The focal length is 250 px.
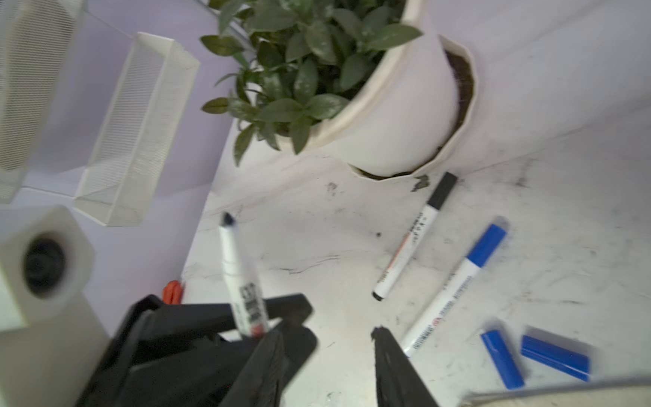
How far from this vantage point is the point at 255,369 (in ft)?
0.242

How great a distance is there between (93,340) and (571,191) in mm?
309

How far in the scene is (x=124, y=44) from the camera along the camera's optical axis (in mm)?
494

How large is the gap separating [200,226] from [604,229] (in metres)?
0.674

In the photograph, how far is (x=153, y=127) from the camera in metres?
0.446

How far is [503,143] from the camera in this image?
0.223m

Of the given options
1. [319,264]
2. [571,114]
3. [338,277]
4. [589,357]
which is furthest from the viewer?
[319,264]

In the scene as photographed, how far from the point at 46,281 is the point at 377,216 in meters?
0.259

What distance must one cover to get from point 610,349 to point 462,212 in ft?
0.390

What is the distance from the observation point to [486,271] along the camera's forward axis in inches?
8.34

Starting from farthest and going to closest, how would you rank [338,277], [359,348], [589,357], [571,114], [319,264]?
[319,264]
[338,277]
[359,348]
[571,114]
[589,357]

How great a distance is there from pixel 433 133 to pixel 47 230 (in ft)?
0.834

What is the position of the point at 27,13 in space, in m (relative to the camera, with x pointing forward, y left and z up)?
(0.326, 0.395, 0.235)

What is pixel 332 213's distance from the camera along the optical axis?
34.1 centimetres

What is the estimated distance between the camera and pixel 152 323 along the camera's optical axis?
129 mm

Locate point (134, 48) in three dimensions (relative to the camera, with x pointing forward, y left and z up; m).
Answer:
(0.497, 0.382, 0.291)

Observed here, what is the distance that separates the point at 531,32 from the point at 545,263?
19.3cm

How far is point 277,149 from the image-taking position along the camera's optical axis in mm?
165

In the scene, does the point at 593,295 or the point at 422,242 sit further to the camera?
the point at 422,242

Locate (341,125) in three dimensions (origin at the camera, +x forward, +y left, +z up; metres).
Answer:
(0.162, -0.010, 0.047)

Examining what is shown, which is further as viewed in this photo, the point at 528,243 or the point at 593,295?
the point at 528,243

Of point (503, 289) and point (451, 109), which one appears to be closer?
point (503, 289)

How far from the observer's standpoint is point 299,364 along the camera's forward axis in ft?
0.404
